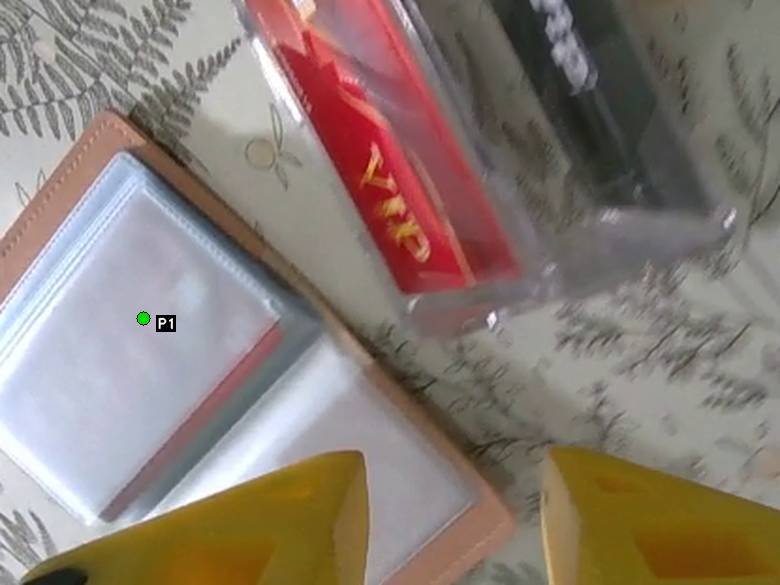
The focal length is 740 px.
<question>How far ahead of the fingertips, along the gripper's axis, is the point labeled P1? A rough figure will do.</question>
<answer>99mm</answer>
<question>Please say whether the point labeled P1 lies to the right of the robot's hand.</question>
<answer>nope</answer>
